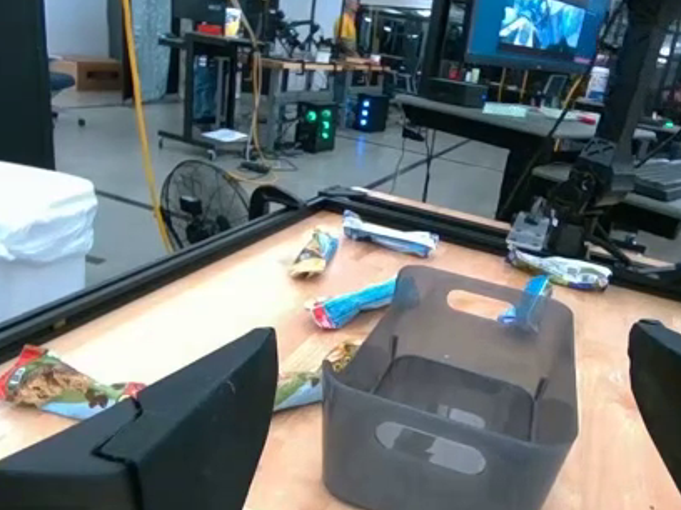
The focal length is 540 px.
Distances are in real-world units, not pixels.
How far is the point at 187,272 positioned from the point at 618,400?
0.43 meters

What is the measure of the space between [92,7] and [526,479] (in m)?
5.75

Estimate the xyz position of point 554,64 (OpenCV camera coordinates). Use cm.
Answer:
(59.1, -52.7, 142.1)

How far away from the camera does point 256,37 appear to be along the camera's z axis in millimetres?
4209

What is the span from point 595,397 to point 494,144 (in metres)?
0.81

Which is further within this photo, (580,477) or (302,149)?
(302,149)

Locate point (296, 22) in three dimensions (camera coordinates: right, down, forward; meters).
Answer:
(-0.345, -1.880, 4.389)

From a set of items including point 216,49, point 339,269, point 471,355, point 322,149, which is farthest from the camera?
point 322,149

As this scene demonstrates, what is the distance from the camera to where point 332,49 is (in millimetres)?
4476

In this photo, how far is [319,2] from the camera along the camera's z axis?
467.1 centimetres

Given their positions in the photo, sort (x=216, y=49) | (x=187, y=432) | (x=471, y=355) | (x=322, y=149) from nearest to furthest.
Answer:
(x=187, y=432) → (x=471, y=355) → (x=216, y=49) → (x=322, y=149)

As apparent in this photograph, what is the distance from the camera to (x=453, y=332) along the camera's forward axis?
1.494 ft

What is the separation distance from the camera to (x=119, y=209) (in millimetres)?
3091

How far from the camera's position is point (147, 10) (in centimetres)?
413.0

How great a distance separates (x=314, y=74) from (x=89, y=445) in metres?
4.85

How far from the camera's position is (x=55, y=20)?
4.82 metres

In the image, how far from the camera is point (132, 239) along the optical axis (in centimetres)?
272.4

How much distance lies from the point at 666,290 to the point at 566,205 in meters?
0.17

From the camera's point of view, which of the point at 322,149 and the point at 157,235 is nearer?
the point at 157,235

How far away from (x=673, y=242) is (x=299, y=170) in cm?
292.1

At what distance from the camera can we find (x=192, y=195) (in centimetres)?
211.8

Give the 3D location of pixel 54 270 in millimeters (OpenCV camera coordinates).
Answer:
(-750, 41, 1515)

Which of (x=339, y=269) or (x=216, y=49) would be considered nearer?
(x=339, y=269)
